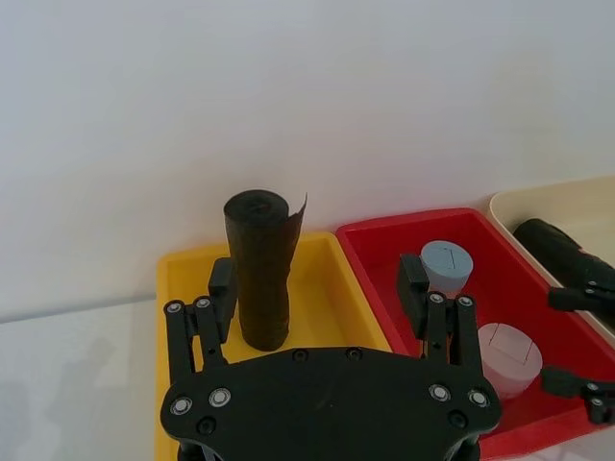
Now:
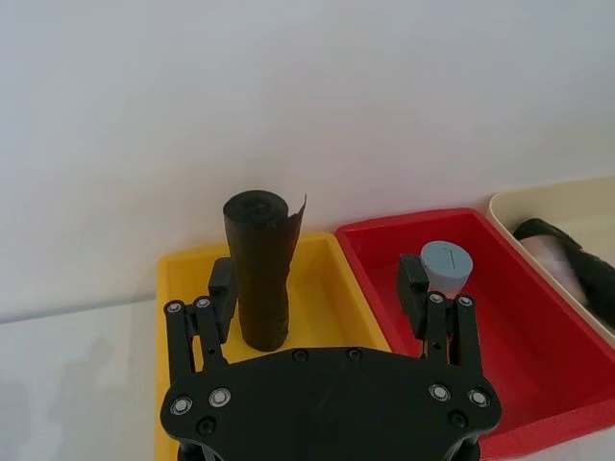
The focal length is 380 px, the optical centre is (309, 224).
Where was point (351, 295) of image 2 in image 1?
[351, 295]
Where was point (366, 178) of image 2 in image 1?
[366, 177]
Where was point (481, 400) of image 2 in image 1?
on the gripper
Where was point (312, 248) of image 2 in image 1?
[313, 247]
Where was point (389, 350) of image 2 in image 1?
[390, 349]
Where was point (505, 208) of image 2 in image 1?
[506, 209]
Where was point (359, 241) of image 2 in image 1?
[360, 241]
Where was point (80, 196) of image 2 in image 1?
[80, 195]
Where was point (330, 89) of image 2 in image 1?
[330, 89]
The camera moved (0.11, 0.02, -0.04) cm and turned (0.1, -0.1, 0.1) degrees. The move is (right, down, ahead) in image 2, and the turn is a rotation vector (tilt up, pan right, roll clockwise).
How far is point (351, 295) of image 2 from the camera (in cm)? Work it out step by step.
In image 1: (351, 295)
Lens distortion: small
Without the rotation = (351, 295) rotated by (-0.1, 0.1, -0.1) degrees = (352, 296)
Parallax in x = 352 - 351 = 1 px, too small to triangulate
Estimated depth ≈ 34.4 cm
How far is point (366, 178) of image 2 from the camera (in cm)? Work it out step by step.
In image 1: (366, 177)
Lens distortion: small
Without the rotation = (366, 177) rotated by (-0.1, 0.1, -0.1) degrees = (367, 178)
Parallax in x = 367 - 366 = 1 px, too small to triangulate
Estimated depth ≈ 39.8 cm
